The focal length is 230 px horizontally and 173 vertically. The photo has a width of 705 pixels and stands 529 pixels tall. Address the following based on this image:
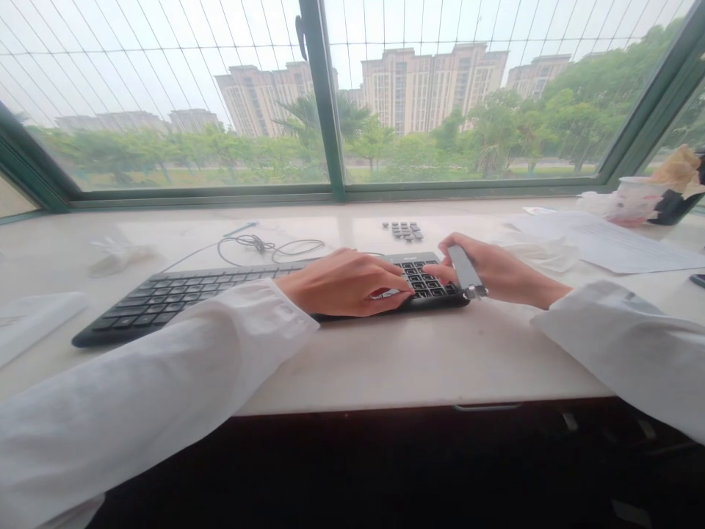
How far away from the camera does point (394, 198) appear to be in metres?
0.762

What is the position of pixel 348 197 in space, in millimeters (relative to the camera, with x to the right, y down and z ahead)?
(-9, -298, 769)

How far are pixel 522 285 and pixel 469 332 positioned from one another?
0.274ft

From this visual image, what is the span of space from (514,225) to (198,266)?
63.5 centimetres

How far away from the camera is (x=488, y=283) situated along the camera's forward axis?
0.671 feet

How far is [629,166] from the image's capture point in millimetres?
633

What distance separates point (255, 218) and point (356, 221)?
29.5 centimetres

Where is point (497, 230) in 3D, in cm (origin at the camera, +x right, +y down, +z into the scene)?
(31.8, -9.9, 46.1)

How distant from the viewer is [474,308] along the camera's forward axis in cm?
25.3

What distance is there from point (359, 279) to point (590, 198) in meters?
0.765

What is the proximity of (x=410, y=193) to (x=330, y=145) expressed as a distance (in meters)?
0.312

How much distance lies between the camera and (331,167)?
68.7 centimetres

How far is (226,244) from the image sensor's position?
20.97 inches

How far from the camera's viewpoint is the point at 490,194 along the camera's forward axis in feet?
2.527

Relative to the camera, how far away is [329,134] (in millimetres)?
622

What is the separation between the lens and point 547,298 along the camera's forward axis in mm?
183

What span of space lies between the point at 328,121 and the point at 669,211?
86.8 centimetres

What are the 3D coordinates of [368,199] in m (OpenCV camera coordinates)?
(0.059, -0.292, 0.766)
